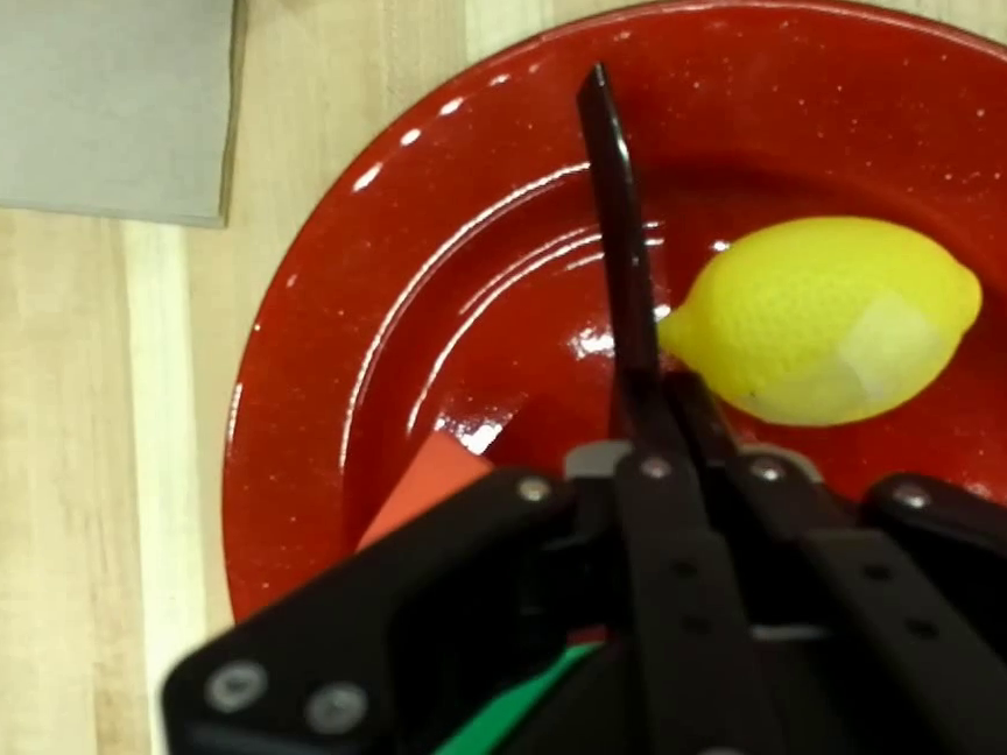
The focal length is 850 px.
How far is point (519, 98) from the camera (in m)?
0.213
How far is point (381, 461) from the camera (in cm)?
24.1
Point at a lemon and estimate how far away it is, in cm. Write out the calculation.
Pixel: (818, 325)
Endpoints: (743, 411), (902, 227)
Apparent size = sqrt((902 - 743)^2 + (411 - 227)^2) = 243 px
True size ≈ 4.9 cm
Depth = focal length * true size / apparent size = 850 * 4.9 / 243 = 17.1 cm
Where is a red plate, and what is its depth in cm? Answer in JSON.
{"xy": [814, 106], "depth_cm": 19.5}
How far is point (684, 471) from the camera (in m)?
0.126
